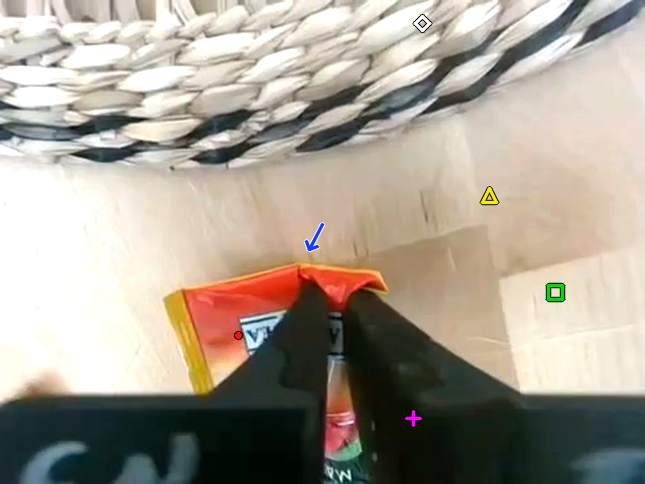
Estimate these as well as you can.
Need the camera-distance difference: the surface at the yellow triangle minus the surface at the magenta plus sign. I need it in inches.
0.8 inches
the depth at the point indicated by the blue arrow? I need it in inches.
3.4 inches
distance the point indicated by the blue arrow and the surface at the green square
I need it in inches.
2.0 inches
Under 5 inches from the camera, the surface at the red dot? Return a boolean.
true
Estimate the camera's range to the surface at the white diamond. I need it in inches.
2.8 inches
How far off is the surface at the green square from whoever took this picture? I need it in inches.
3.6 inches
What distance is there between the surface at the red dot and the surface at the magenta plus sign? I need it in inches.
1.7 inches
